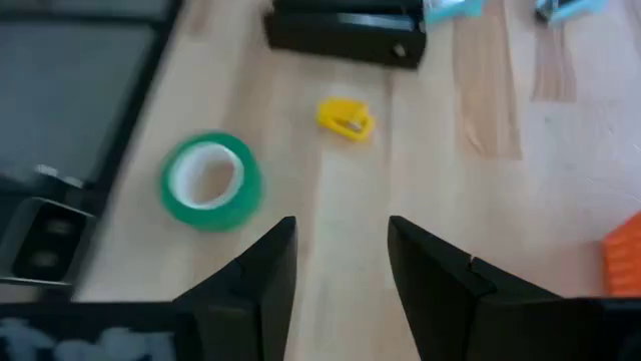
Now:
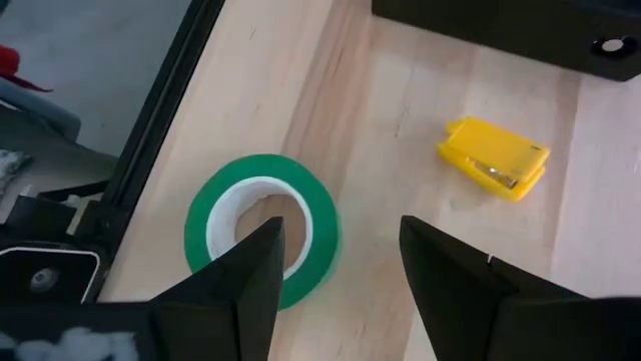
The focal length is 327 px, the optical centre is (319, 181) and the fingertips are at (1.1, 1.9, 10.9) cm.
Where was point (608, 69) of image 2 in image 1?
[405, 63]
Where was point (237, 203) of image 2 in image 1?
[194, 164]
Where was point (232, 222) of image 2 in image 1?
[191, 176]
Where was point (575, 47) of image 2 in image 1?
[381, 53]
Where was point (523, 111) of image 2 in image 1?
[364, 93]
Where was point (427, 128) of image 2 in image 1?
[309, 109]
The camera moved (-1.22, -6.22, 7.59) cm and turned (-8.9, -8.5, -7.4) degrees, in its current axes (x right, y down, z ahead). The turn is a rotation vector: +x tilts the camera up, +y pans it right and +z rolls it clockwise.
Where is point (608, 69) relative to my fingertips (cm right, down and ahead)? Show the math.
Match in image 1: (405, 63)
Lens distortion: small
With the camera's turn undone = (405, 63) rotated by (8.9, 8.5, 7.4) degrees = (488, 10)
Shift in x = 488 - 608 = -120 px
Pixels from centre = 488 - 319 = 169 px
Depth = (focal length * move right - pixels from centre * move ahead) / shift = (327 * (-1.22) - 169 * 7.59) / (-120) = (-398.94 - 1282.71) / (-120) = -1681.65 / (-120) = 14.0 cm
Right of the camera = (x - centre x) * depth / focal length = (608 - 319) * 14.0 / 327 = 12.4 cm
Down from the camera = (y - centre y) * depth / focal length = (69 - 181) * 14.0 / 327 = -4.8 cm
Offset = (right, down, depth) - fingertips = (12.4, -4.8, 14.0) - (1.1, 1.9, 10.9) = (11.3, -6.7, 3.1) cm
Is that point where the fingertips would close? no
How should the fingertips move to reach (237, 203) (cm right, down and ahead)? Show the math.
Match in image 1: (194, 164)
Lens distortion: small
With the camera's turn undone = (194, 164) rotated by (8.9, 8.5, 7.4) degrees = (251, 101)
Shift in y = 101 - 203 = -102 px
Pixels from centre = 101 - 181 = -80 px
Depth = (focal length * move down - pixels from centre * move ahead) / shift = (327 * (-6.22) - (-80) * 7.59) / (-102) = (-2033.94 - (-607.2)) / (-102) = -1426.74 / (-102) = 14.0 cm
Right of the camera = (x - centre x) * depth / focal length = (237 - 319) * 14.0 / 327 = -3.5 cm
Down from the camera = (y - centre y) * depth / focal length = (203 - 181) * 14.0 / 327 = 0.9 cm
Offset = (right, down, depth) - fingertips = (-3.5, 0.9, 14.0) - (1.1, 1.9, 10.9) = (-4.6, -1.0, 3.1) cm
Is that point where the fingertips would close? no
